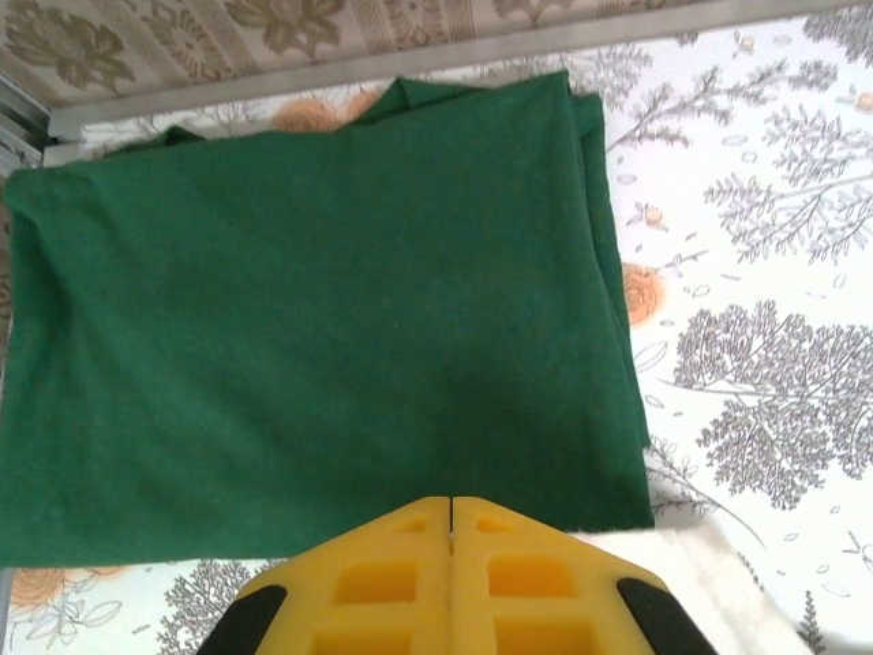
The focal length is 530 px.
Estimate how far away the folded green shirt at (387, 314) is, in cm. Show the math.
Physical span ≈ 30.5 cm
Edges: (9, 345), (621, 295)
Apparent span = √((621 − 9)² + (345 − 295)²) = 614 px
Depth = focal length × physical span / apparent span = 530 × 30.5 / 614 = 26.3 cm
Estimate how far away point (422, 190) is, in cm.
25.8
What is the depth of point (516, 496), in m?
0.223
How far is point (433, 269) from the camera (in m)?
0.247
